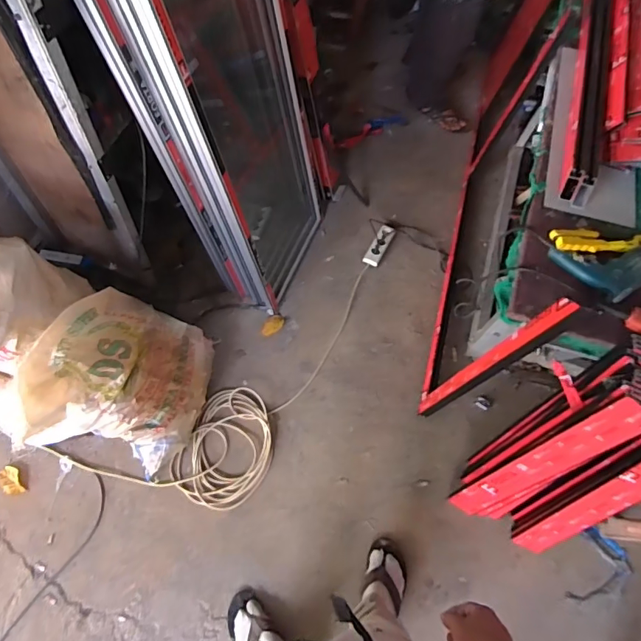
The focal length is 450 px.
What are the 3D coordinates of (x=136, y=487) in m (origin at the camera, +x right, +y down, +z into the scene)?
(-0.583, 0.515, 1.369)

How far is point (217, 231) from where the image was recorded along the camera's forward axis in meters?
1.406

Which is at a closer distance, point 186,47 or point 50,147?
point 50,147

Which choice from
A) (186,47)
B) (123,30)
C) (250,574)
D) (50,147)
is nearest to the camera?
(123,30)

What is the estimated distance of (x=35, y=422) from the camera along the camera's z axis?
1.033 m

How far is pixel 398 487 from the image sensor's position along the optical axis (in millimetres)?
1485

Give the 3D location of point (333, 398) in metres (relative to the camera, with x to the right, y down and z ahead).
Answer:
(0.029, 0.261, 1.586)

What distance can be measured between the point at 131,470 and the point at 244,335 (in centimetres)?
58.6

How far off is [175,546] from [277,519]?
1.024 ft

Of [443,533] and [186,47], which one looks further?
[186,47]

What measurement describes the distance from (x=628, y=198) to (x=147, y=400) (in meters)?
1.323

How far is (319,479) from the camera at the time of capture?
146.2 cm

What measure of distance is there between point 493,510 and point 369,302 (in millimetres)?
766

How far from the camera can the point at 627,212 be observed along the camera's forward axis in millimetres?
1170

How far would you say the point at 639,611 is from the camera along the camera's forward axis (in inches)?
57.87

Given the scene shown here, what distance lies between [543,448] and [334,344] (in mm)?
728

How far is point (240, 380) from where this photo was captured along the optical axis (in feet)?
5.150

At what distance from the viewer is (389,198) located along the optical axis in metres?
1.981

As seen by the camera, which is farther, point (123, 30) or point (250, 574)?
point (250, 574)

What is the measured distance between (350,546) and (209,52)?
1.953 m

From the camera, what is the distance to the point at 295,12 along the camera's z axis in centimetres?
131.5

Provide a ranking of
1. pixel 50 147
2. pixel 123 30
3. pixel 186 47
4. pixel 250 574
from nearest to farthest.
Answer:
pixel 123 30, pixel 50 147, pixel 250 574, pixel 186 47

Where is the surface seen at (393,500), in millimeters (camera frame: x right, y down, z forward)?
(207, 548, 1471)
